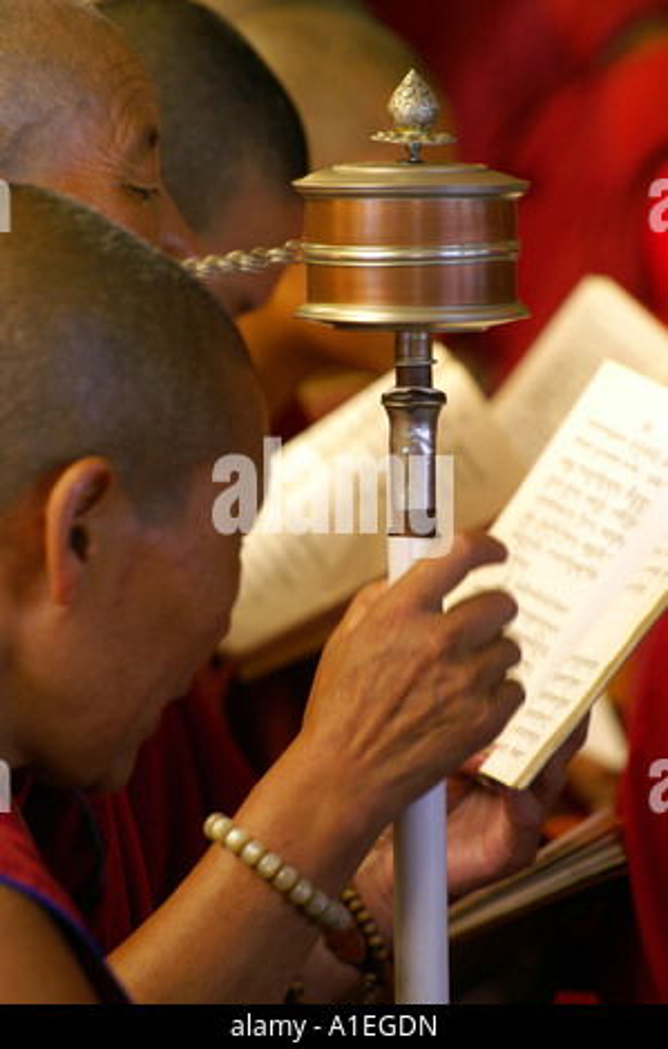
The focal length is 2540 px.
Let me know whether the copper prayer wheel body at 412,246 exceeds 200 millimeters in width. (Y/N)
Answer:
N
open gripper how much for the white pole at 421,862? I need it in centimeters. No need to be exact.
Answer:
2 centimeters
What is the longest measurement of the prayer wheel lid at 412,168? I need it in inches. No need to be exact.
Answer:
4 inches
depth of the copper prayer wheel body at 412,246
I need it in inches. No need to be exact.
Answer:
41 inches
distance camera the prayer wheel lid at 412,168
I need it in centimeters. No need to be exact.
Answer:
105 centimeters
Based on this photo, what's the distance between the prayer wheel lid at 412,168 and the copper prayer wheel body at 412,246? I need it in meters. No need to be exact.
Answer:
0.03 meters
